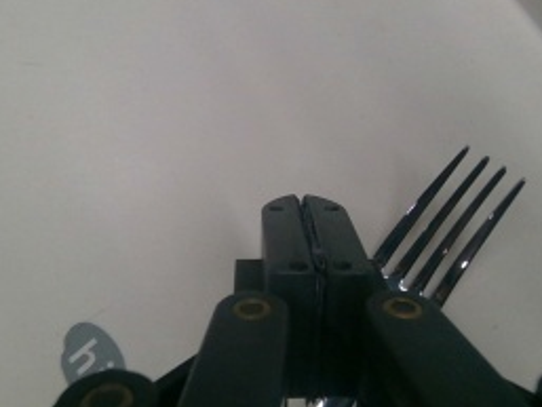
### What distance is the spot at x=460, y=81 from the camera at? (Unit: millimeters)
148

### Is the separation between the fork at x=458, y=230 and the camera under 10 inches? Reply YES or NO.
YES

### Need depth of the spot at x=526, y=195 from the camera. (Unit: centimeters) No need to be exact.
14

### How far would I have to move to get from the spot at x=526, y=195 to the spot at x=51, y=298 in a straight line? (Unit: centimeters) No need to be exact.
15

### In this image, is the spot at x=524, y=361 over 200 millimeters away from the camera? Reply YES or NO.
NO

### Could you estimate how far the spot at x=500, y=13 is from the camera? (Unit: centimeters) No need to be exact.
15

